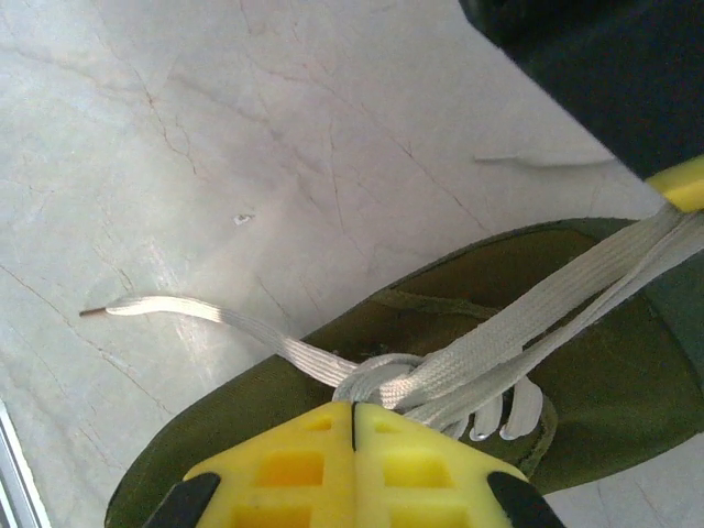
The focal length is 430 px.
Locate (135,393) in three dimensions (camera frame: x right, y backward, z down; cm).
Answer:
(-10.9, -22.1, 6.6)

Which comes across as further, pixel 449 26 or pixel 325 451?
pixel 449 26

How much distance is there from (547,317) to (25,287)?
0.26 metres

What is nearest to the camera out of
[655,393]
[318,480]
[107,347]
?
[318,480]

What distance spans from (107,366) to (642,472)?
0.26 meters

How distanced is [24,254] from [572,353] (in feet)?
0.91

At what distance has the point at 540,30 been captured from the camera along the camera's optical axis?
0.234ft

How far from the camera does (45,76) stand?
0.824 feet

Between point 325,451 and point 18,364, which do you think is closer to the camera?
point 325,451

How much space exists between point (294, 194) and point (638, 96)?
0.553 ft

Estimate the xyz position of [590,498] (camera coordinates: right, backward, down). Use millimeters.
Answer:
(107, -188, 103)

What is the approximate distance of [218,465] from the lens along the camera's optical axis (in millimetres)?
67

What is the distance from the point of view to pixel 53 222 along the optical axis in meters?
0.24

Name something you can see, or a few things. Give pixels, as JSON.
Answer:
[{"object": "shoe", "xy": [253, 429]}]

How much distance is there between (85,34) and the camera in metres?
0.25

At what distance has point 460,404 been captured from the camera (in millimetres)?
130

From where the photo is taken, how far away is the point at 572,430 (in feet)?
0.50

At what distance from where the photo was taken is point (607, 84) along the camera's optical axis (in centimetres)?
7.2
